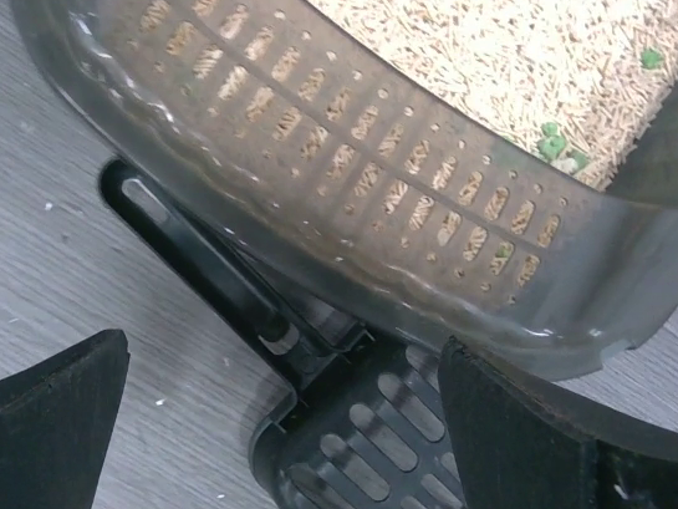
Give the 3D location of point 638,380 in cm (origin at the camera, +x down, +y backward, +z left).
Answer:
(6.1, -27.0, -14.4)

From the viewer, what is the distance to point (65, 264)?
216 millimetres

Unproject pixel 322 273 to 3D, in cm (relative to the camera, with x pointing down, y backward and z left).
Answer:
(0.6, -17.0, 0.5)

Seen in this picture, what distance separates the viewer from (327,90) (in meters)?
0.169

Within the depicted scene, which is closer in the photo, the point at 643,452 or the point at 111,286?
the point at 643,452

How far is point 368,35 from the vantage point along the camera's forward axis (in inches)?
8.92

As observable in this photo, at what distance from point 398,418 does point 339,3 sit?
0.553 ft

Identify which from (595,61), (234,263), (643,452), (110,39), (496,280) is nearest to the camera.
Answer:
(643,452)

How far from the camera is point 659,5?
257mm

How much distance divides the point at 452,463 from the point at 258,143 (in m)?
0.144

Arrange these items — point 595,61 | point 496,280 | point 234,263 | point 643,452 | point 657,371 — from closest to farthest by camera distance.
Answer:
point 643,452
point 496,280
point 234,263
point 595,61
point 657,371

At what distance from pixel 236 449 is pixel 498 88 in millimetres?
192

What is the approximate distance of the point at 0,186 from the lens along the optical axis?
21.1 centimetres

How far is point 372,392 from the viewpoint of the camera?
20.7cm

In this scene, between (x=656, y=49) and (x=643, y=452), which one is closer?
(x=643, y=452)

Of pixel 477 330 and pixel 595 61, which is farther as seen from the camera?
pixel 595 61

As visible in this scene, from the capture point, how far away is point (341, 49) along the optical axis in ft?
0.561

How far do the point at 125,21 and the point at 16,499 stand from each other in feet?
0.427

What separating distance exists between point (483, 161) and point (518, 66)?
3.34 inches

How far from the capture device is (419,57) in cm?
23.1

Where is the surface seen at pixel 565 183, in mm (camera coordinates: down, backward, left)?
(-23, -183, -73)

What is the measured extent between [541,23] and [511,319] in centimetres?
14.1

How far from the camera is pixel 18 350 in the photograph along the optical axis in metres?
0.211
